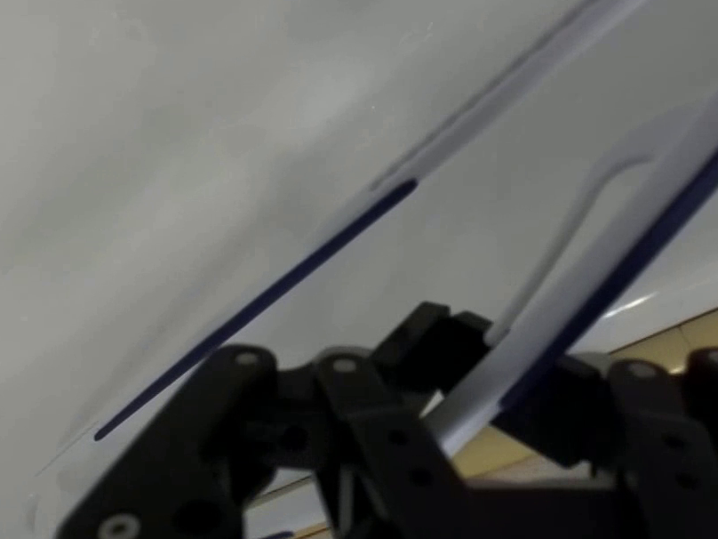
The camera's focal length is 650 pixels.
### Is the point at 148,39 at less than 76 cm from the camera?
yes

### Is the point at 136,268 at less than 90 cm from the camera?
yes

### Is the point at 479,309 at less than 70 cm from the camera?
yes

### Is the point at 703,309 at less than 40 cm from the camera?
yes

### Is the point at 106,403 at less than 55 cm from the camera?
yes

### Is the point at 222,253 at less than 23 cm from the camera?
no

